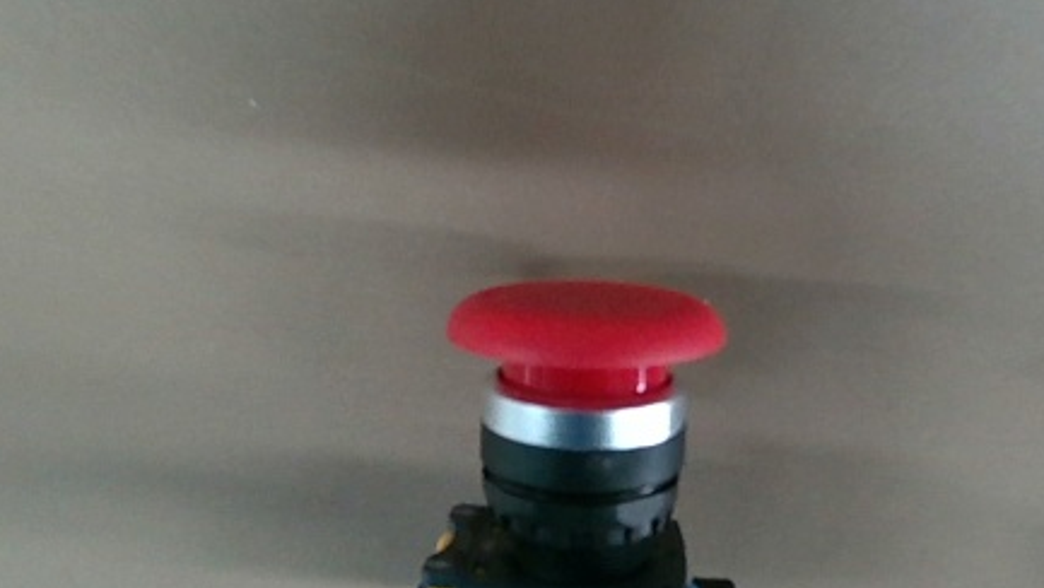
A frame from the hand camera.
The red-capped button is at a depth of one hundred twenty-two millimetres.
